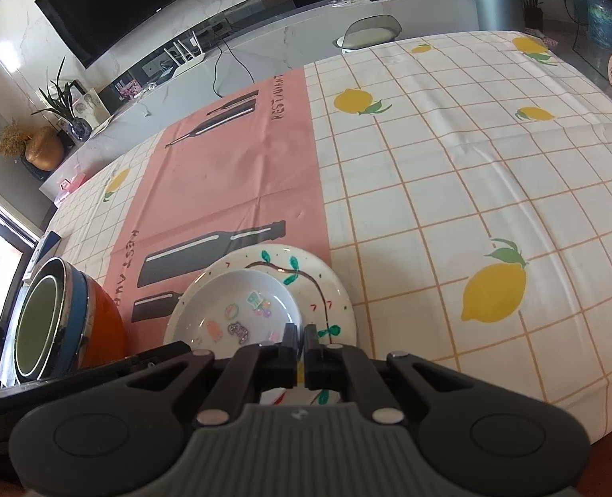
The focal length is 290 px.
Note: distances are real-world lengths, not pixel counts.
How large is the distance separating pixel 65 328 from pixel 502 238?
0.325 metres

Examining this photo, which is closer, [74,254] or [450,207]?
[450,207]

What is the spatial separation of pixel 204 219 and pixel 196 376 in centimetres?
24.9

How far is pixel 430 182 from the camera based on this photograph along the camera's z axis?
0.227 metres

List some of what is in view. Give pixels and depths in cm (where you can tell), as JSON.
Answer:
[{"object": "green bowl", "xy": [36, 326]}, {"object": "small white dish", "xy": [235, 306], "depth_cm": 18.9}, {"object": "cream plate", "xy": [330, 287], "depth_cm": 18.4}]

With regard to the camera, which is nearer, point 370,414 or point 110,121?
point 370,414

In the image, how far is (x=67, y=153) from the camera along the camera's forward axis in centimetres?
163.0

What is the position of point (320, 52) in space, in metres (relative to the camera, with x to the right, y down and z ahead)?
(0.072, -0.943, 1.209)

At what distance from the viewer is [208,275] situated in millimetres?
205

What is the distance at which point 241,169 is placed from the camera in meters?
0.326

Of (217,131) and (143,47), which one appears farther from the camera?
(143,47)

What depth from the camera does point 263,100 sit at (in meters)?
0.415

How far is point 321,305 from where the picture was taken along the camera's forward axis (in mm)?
181

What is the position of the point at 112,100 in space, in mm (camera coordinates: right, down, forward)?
(-1266, -991, 1483)

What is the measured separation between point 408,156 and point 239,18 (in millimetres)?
1572

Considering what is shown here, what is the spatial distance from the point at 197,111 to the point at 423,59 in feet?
1.327

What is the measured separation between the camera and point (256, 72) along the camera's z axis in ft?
4.201

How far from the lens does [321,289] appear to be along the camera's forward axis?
0.608ft
